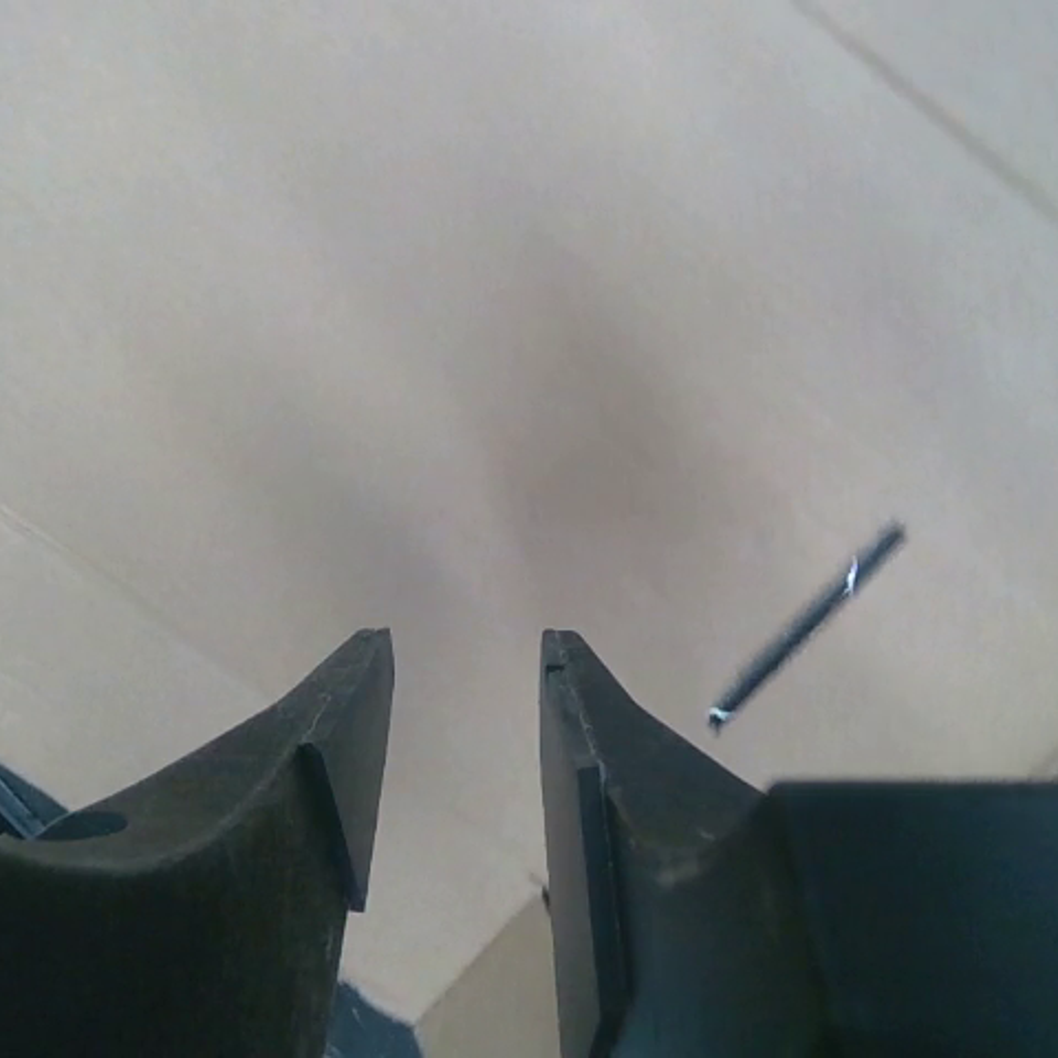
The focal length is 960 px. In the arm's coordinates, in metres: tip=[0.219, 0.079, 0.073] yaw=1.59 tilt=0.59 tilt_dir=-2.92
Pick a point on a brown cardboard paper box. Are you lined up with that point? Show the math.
Brown cardboard paper box: pixel (173, 336)
Spot straight below the gripper: (504, 538)
Offset right in the picture ≈ -0.070 m
Offset up in the picture ≈ 0.042 m
Picture right, in the arm's axes = (cos(yaw), sin(yaw)) = (cos(1.59), sin(1.59)) = (-0.019, 1.000)
Picture up, in the arm's axes = (-sin(yaw), cos(yaw)) = (-1.000, -0.019)
Move = offset right · picture right + offset up · picture up = -0.070 · (-0.019, 1.000) + 0.042 · (-1.000, -0.019) = (-0.041, -0.071) m
Goal = tip + move = (0.219, 0.079) + (-0.041, -0.071) = (0.178, 0.008) m
Length of the move = √((-0.041)² + (-0.071)²) = 0.082 m
Lined up (within 0.02 m)? 0.082 ≥ 0.02, so no
